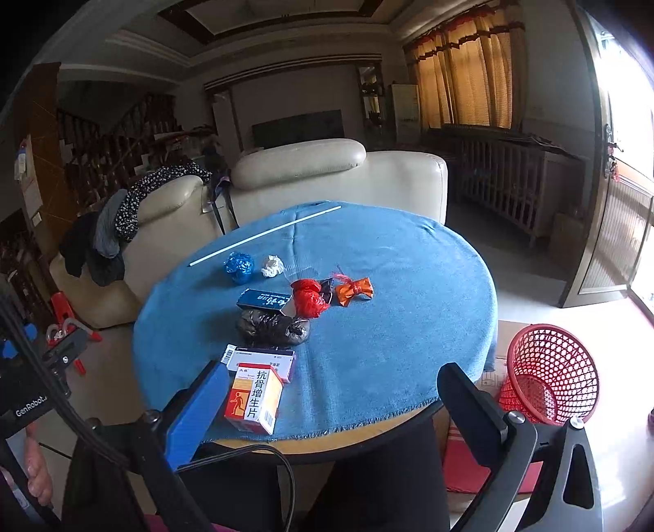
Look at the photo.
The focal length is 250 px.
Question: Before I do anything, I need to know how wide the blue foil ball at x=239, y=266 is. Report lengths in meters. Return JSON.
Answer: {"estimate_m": 0.068}

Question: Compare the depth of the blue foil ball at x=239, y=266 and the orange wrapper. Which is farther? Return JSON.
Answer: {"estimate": "blue foil ball"}

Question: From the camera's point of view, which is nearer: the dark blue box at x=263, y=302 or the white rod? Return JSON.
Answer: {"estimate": "dark blue box"}

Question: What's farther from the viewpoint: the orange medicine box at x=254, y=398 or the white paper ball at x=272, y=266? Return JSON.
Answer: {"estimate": "white paper ball"}

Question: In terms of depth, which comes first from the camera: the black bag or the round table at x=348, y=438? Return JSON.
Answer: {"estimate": "round table"}

